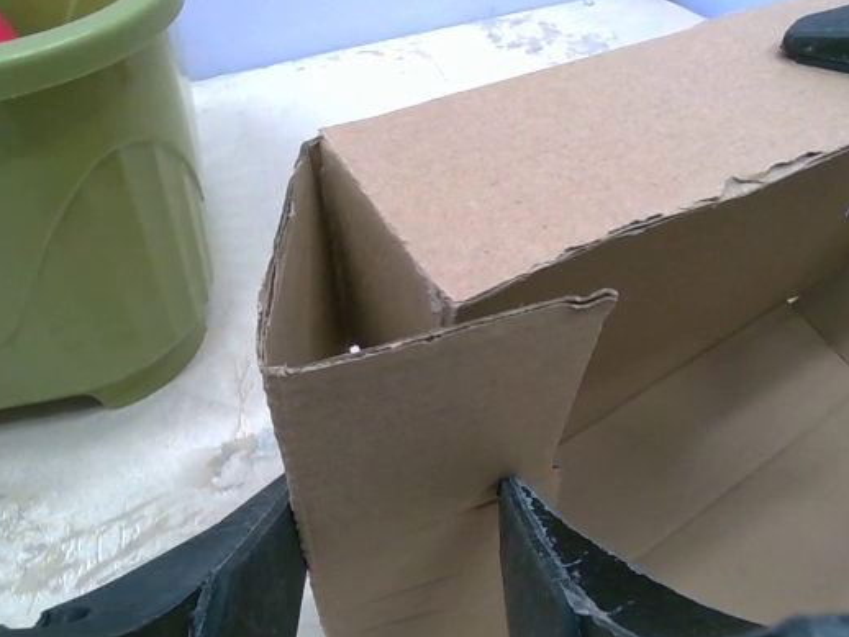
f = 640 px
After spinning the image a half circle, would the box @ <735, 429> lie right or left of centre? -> Left
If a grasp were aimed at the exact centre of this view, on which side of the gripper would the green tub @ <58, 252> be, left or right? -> Left
